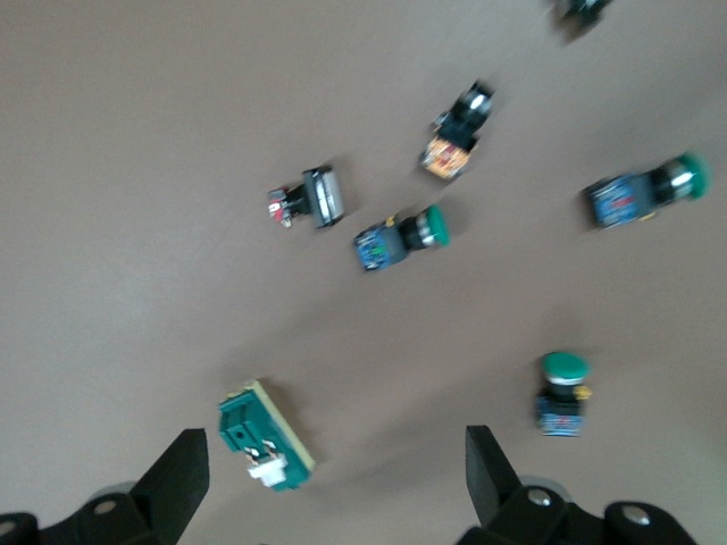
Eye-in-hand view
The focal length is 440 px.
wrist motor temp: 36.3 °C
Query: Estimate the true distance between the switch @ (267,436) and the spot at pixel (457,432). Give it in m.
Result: roughly 0.196 metres
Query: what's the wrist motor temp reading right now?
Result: The wrist motor temperature is 36.3 °C.
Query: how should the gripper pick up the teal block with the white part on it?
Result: Grip gently across its narrow sides
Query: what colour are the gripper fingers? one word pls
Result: Black
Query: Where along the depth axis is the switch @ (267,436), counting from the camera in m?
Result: roughly 0.445 metres
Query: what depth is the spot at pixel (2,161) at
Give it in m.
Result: roughly 0.427 metres
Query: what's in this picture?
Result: Several small switch-like electronic parts are scattered on a plain greyish surface, with black gripper fingers at the bottom edge.
